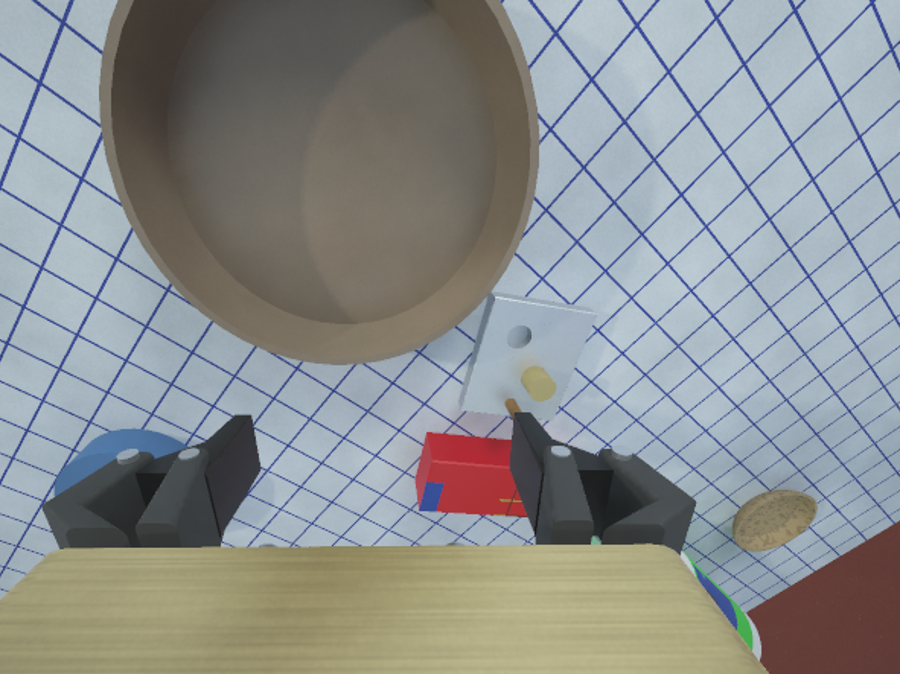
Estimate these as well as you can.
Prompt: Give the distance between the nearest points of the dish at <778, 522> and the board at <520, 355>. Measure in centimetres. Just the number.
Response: 17

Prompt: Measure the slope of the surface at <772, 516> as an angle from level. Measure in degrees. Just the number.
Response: 0

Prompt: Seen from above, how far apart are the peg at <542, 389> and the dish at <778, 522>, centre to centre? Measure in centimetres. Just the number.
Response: 23

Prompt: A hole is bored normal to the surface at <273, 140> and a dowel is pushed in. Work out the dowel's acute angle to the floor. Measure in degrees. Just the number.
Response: 90

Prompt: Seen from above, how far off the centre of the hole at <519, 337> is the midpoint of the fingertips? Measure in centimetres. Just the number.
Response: 7

